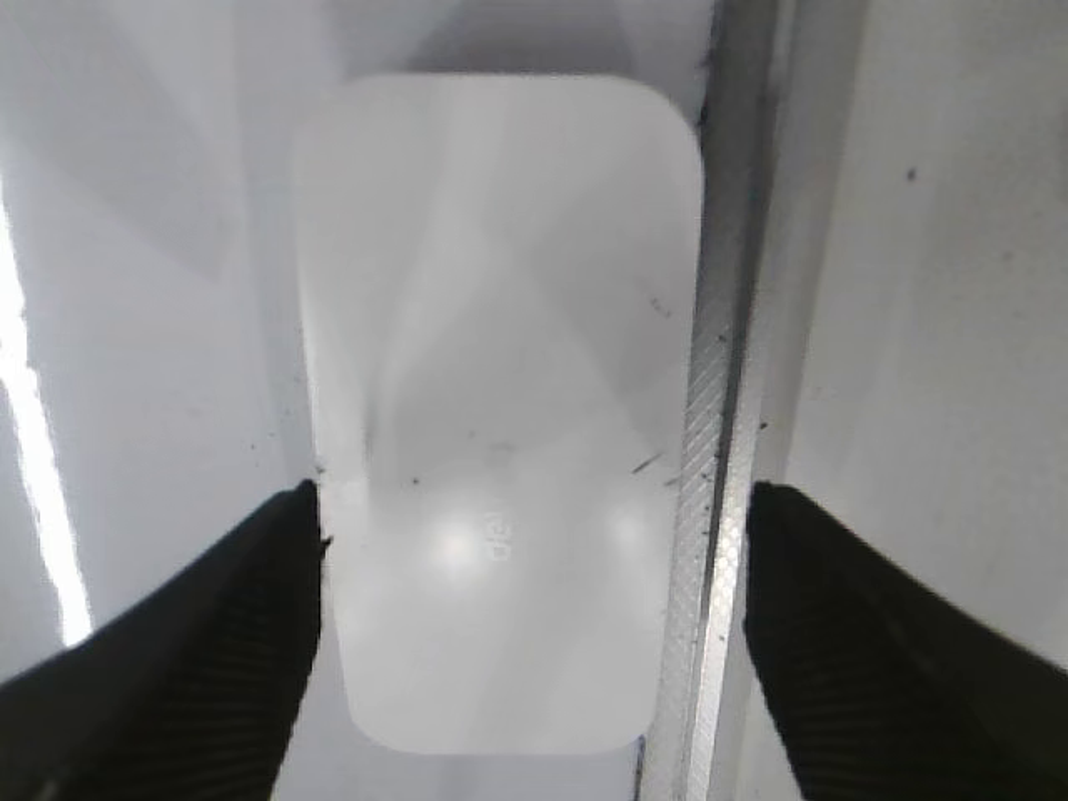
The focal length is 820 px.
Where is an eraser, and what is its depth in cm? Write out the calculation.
Location: (501, 453)
Endpoints: (314, 414), (681, 414)
Apparent size = 681 - 314 = 367 px
Actual size ≈ 5.9 cm
Distance from the camera = focal length · actual size / apparent size = 820 · 5.9 / 367 = 13.2 cm
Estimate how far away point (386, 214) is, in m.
0.119
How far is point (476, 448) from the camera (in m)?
0.133
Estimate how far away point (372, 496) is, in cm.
13.8
